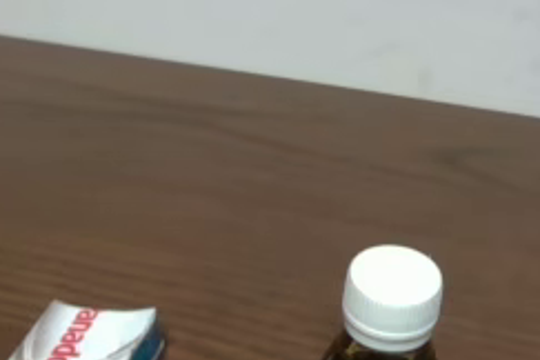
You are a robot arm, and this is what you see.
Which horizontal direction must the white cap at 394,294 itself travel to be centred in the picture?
left

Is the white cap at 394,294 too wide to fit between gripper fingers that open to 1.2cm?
yep

